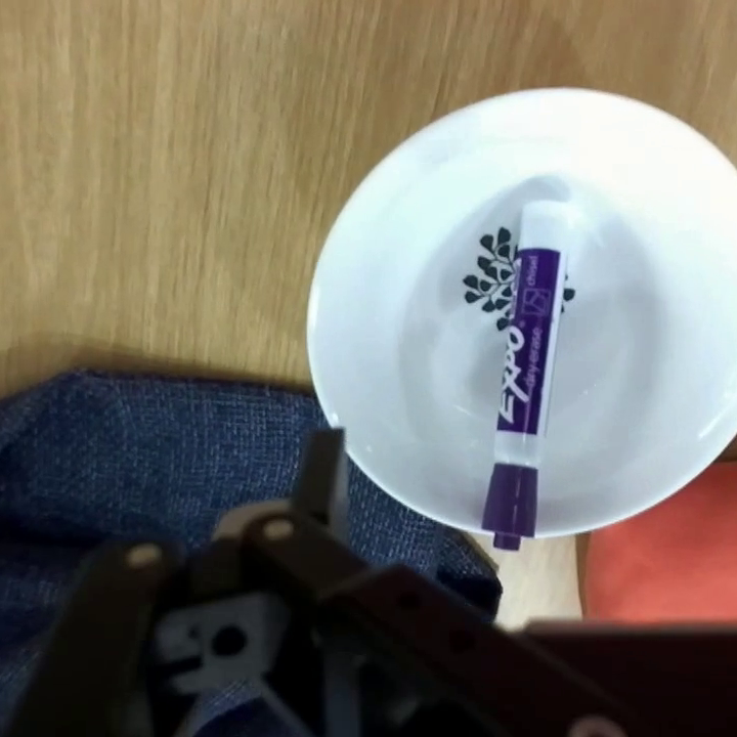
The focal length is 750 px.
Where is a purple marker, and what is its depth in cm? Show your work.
Pixel: (547, 216)
Edge pixels: (505, 549), (552, 202)
Size in the image = √((552 - 505)² + (549 - 202)²) = 350 px
Real size ≈ 11.6 cm
Depth = focal length × real size / size in the image = 750 × 11.6 / 350 = 24.9 cm
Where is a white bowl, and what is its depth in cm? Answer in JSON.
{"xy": [669, 326], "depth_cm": 26.7}
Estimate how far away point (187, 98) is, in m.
0.263
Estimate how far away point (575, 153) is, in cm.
23.8
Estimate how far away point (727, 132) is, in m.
0.268
